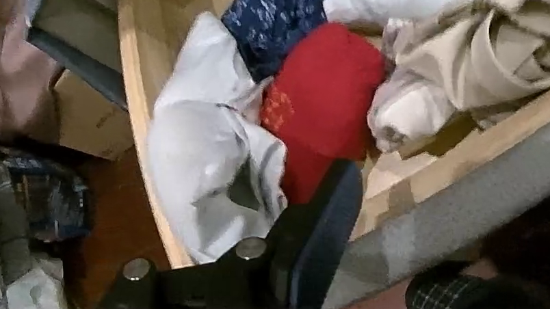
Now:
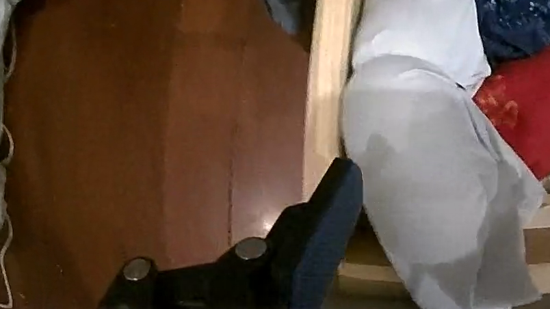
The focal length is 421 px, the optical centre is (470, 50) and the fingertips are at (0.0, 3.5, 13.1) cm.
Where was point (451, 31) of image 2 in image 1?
[205, 73]
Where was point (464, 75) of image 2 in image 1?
[222, 96]
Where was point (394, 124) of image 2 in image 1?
[160, 156]
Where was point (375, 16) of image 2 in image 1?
[157, 95]
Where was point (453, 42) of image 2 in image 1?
[207, 79]
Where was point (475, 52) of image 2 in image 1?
[230, 76]
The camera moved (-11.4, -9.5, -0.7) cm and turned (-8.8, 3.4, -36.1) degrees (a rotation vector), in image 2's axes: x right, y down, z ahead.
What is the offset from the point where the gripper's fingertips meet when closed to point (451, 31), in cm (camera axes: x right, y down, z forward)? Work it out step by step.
Same point in image 1: (205, 73)
Lens distortion: too large to triangulate
Depth: about 18.4 cm
Right of the camera = (x - centre x) * depth / focal length = (451 - 470) * 18.4 / 421 = -0.8 cm
Down from the camera = (y - centre y) * depth / focal length = (31 - 50) * 18.4 / 421 = -0.8 cm
Offset = (right, down, depth) - fingertips = (-0.8, -0.8, 18.4) - (0.0, 3.5, 13.1) = (-0.8, -4.3, 5.3) cm
Between the fingers? no
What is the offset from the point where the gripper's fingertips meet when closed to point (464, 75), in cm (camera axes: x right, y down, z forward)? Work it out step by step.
Same point in image 1: (222, 96)
Lens distortion: too large to triangulate
Depth: about 18.0 cm
Right of the camera = (x - centre x) * depth / focal length = (464 - 470) * 18.0 / 421 = -0.3 cm
Down from the camera = (y - centre y) * depth / focal length = (75 - 50) * 18.0 / 421 = 1.1 cm
Offset = (right, down, depth) - fingertips = (-0.3, 1.1, 18.0) - (0.0, 3.5, 13.1) = (-0.3, -2.4, 4.9) cm
Between the fingers? no
